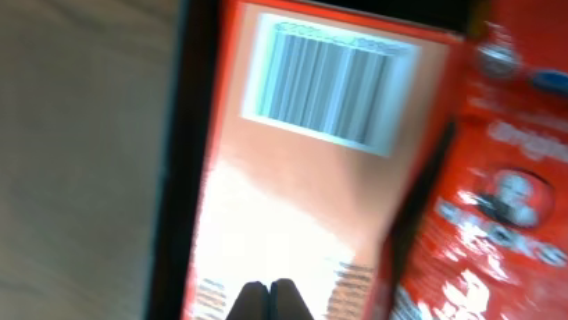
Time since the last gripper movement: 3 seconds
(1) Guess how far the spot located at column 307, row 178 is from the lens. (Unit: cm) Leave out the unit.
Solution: 13.0
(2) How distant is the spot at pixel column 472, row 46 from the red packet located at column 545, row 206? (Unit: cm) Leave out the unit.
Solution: 4.8
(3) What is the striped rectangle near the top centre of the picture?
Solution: It is a barcode on a white background.
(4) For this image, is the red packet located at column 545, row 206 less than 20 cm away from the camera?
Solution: yes
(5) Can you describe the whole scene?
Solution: A blurry close-up shows a pale, flat item with red edges and a barcode, next to a shiny red packet with white lettering. A dark strip separates them from a plain brownish-grey surface on the left, and the dark tips of a gripper poke in at the bottom.
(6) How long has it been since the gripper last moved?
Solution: It has been 3 seconds since the gripper last moved.
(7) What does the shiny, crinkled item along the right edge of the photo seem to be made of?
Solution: It seems to be made of thin, glossy plastic film.
